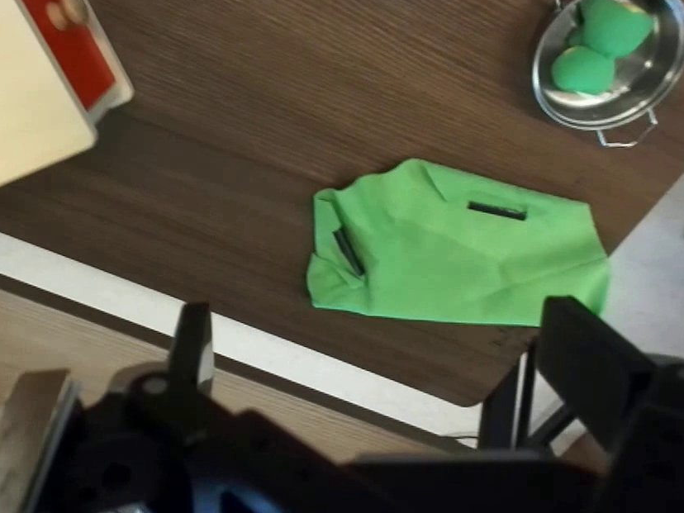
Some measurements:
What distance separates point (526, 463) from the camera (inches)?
Around 3.9 in.
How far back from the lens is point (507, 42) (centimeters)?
Maybe 46.5 cm.
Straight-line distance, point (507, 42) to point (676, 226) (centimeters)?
The distance is about 109.9 cm.
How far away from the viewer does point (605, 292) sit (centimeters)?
It's about 57.1 cm away.
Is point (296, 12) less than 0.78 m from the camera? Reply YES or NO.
YES
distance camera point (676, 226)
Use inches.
Looks like 54.6 in.
